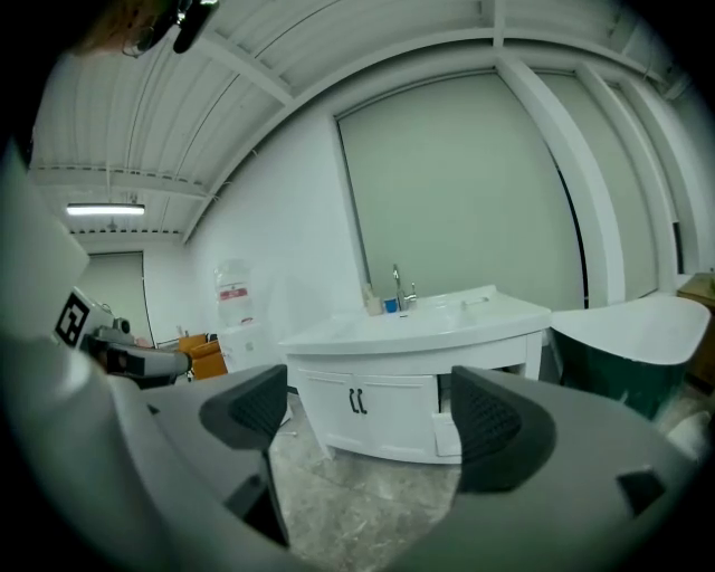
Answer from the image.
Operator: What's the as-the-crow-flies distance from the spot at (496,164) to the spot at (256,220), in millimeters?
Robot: It's about 2109 mm.
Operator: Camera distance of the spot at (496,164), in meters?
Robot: Close to 0.776 m.
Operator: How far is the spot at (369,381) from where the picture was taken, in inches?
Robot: Its depth is about 22.1 in.
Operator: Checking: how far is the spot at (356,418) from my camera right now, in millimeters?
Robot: Depth: 605 mm.
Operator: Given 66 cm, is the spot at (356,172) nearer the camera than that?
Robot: no
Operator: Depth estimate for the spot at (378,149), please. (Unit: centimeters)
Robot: Depth: 109.4 cm.
